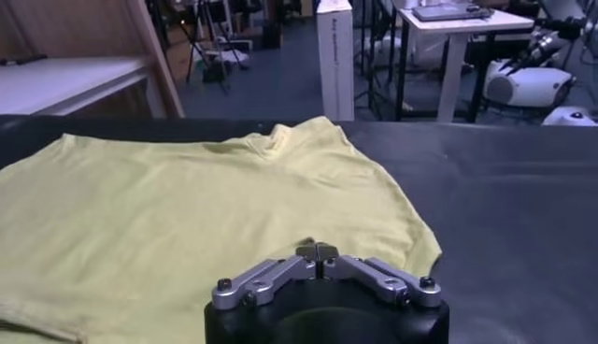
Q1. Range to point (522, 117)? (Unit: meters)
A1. 2.189 meters

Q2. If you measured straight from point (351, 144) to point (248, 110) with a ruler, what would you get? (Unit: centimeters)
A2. 243.6 centimeters

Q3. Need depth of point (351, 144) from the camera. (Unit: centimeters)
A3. 43.6 centimeters

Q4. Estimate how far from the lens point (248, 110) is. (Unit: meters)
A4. 2.748 meters

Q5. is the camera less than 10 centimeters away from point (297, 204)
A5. no

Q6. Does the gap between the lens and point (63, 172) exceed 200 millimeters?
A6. yes

